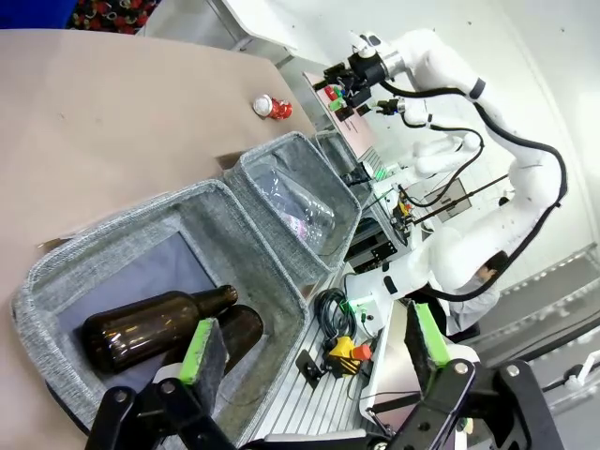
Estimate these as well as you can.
Is the spot at pixel column 537, row 38 less than 6 meters from the camera?

Yes.

For this image, is the camera closer to the spot at pixel column 48, row 291 or not, when compared with the spot at pixel column 349, row 268?

Yes.

The spot at pixel column 537, row 38 from the spot at pixel column 277, row 18, distance? Answer in a sentence.

As the crow flies, the spot at pixel column 537, row 38 to the spot at pixel column 277, row 18 is 2.87 meters.

How far off is the spot at pixel column 370, row 255 from whoever took this picture? Answer in a sentence.

The z-distance from the camera to the spot at pixel column 370, row 255 is 2.30 meters.

Estimate the distance that separates the spot at pixel column 48, row 291 and the spot at pixel column 370, row 255. Answer in a sentence.

The segment joining the spot at pixel column 48, row 291 and the spot at pixel column 370, row 255 has a length of 2.18 meters.

Quick one: the spot at pixel column 482, row 203 nearer the lens than the spot at pixel column 277, row 18?

No.

